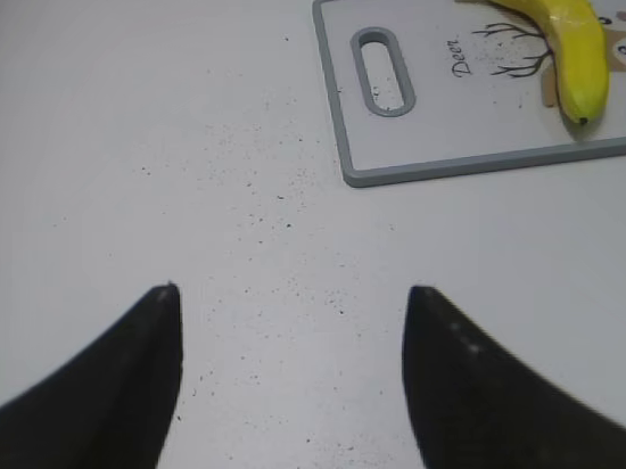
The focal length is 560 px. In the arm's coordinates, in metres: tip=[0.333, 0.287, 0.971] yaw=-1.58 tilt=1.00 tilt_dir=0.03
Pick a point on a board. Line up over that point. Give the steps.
Board: pixel (427, 140)
Spot straight below the gripper: below the image
Gap right in the image ≈ 0.092 m
Gap up in the image ≈ 0.229 m
Image right, in the arm's axes = (cos(yaw), sin(yaw)) = (cos(-1.58), sin(-1.58)) = (-0.009, -1.000)
Image up, in the arm's axes = (-sin(yaw), cos(yaw)) = (1.000, -0.009)
Move = gap right × image right + gap up × image up = 0.092 × (-0.009, -1.000) + 0.229 × (1.000, -0.009) = (0.228, -0.094) m
Target = tip + move = (0.333, 0.287) + (0.228, -0.094) = (0.561, 0.193) m
Length of the move = √(0.228² + (-0.094)²) = 0.247 m
Lined up already (within 0.02 m)? 0.247 ≥ 0.02, so no
